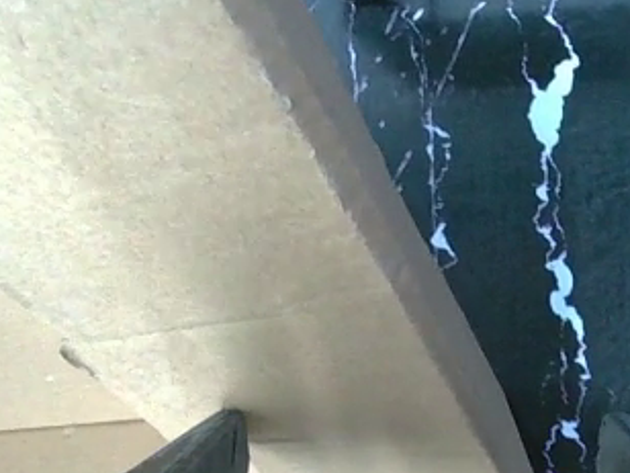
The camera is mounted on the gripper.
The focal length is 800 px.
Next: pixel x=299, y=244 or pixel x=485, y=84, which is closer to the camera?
pixel x=299, y=244

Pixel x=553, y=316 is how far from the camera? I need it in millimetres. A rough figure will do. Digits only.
229

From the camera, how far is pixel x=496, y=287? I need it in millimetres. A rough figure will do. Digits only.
240

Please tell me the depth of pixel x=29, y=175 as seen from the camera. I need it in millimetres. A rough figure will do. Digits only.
108

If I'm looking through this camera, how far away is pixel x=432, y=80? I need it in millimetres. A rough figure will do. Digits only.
266

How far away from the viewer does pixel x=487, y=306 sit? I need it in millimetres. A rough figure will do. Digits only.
240

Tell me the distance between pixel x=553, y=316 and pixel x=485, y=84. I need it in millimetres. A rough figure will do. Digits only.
78

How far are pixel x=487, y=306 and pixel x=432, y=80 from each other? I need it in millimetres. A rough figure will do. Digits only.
77

